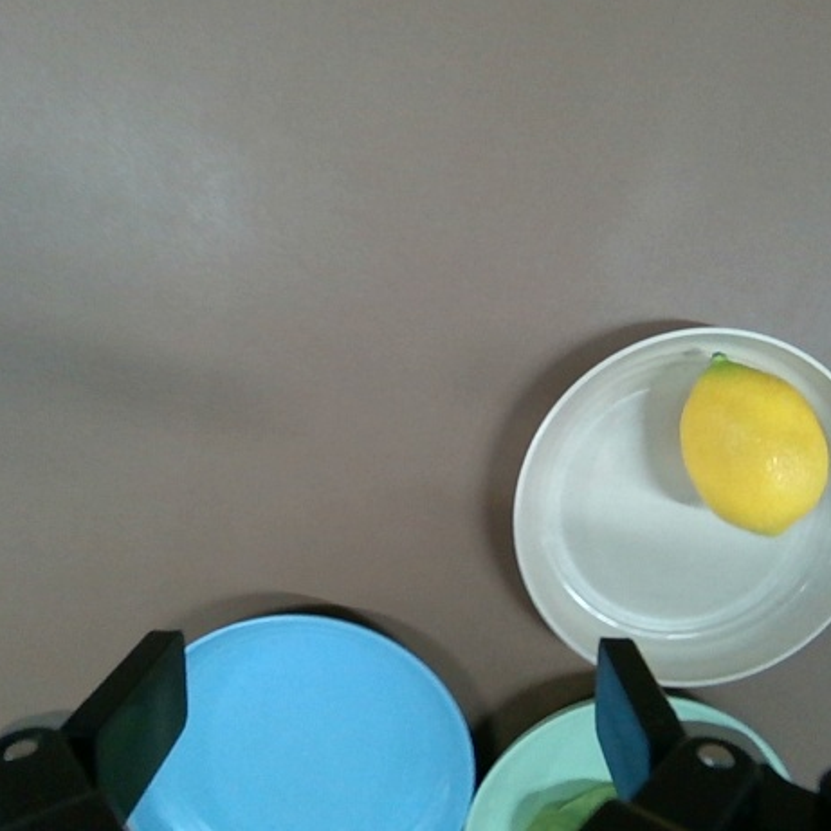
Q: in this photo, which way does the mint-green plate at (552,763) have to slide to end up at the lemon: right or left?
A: Right
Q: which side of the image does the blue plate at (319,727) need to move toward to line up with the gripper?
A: Right
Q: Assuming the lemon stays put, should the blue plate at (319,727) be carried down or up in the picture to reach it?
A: Up
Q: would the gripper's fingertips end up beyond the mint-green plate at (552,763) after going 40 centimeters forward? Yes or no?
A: Yes
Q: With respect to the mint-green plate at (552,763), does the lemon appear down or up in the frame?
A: Up
